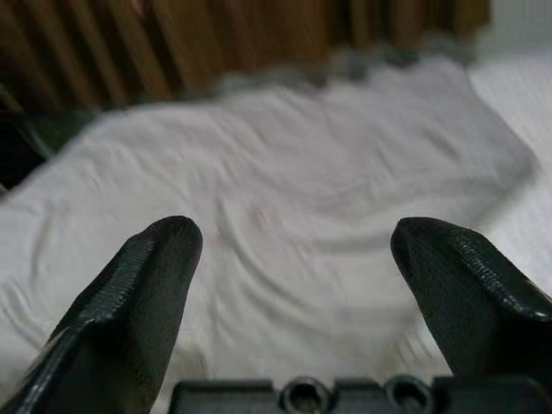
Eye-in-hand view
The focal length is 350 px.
> how far away is the spot at (473, 72) from the camera in this shot
Tell me briefly.
It's roughly 101.3cm from the lens.
> Find the distance between the spot at (483, 251) and the camera. Tell me briefly.
Depth: 7.2cm.
> Is the spot at (332, 16) at a shallower depth than the spot at (439, 240)? Reply YES or NO.
NO
> Estimate how far from the lens the spot at (479, 85) is. Tell me briefly.
Around 93.3cm.
> What is the depth value of the spot at (512, 120)? Tell me briefly.
Estimated at 74.5cm.
> What's the distance from my viewpoint to the spot at (322, 118)? Tell me briefly.
The camera is 93.5cm from the spot at (322, 118).
